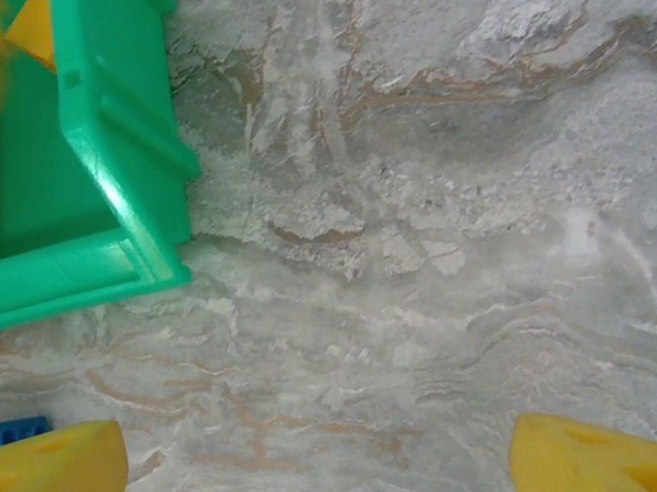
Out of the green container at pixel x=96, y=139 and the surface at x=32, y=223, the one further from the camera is the surface at x=32, y=223.
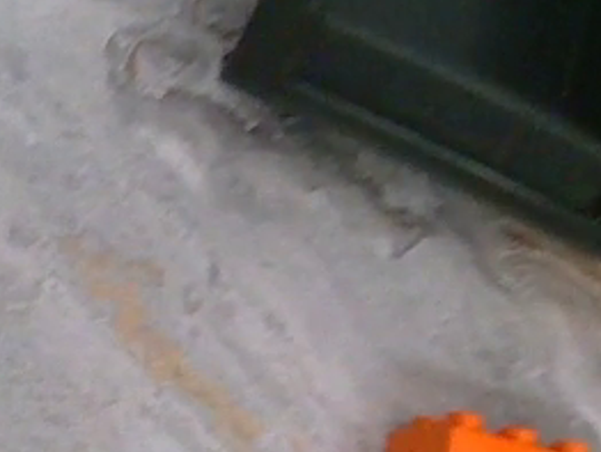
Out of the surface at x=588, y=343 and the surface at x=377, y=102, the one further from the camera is the surface at x=588, y=343.
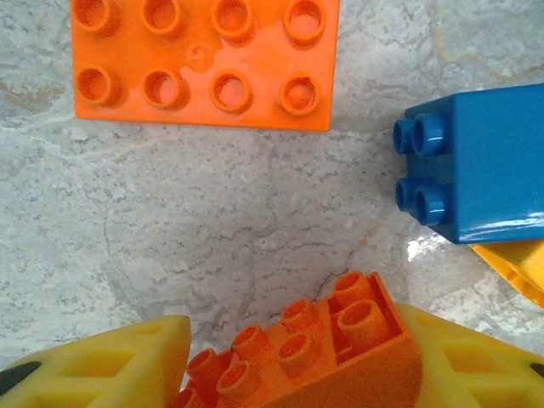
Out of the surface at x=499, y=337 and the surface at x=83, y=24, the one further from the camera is the surface at x=499, y=337.
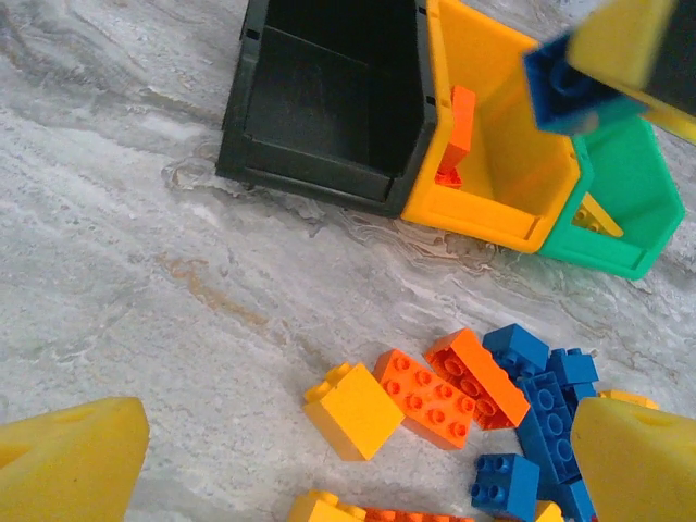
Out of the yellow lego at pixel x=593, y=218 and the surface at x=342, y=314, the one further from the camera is the yellow lego at pixel x=593, y=218.
